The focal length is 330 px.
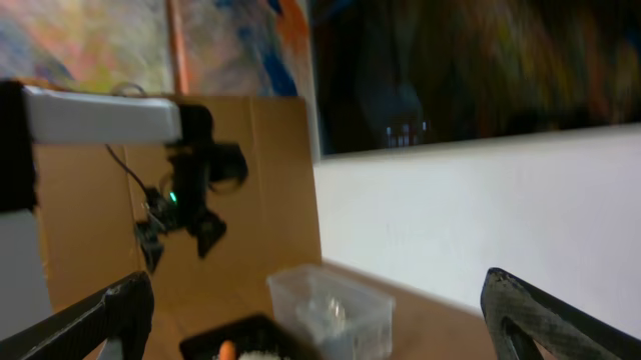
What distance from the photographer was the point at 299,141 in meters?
1.194

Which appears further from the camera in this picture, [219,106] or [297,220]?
[297,220]

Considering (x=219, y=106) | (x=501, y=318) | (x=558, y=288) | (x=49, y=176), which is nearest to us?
(x=501, y=318)

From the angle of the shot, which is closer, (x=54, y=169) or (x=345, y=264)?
(x=54, y=169)

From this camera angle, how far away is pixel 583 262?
0.555 meters

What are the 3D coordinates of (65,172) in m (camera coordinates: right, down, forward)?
(-0.619, -0.015, 0.791)

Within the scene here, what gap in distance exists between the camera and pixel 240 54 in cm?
107.3

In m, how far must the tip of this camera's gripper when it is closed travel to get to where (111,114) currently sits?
0.408

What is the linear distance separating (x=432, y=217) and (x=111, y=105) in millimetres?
701

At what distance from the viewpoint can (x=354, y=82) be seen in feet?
3.541

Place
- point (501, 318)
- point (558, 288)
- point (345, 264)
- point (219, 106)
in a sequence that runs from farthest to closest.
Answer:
point (345, 264), point (219, 106), point (558, 288), point (501, 318)

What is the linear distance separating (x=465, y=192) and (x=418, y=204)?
0.452ft

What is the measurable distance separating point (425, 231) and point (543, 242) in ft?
0.884

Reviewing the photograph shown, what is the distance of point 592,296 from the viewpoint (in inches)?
21.68

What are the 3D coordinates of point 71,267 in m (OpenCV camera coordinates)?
(-0.607, 0.220, 0.795)

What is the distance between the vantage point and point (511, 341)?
0.082 m

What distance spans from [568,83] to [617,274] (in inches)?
13.56

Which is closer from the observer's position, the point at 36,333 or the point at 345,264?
the point at 36,333

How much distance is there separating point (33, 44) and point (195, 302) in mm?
779

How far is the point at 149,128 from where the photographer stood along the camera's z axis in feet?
1.439

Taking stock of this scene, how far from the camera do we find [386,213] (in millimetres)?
937

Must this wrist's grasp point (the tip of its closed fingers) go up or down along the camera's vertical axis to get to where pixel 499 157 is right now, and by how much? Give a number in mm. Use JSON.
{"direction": "up", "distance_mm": 78}

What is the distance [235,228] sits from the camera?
1.050 m

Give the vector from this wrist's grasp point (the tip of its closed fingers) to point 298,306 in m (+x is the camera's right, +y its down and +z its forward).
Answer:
(-0.038, 0.229, 0.573)

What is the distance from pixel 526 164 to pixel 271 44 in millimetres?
885

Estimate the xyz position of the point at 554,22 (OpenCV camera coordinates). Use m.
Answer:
(0.455, -0.300, 0.617)

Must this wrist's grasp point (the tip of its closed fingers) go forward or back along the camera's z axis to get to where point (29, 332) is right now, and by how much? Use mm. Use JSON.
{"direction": "back", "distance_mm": 32}
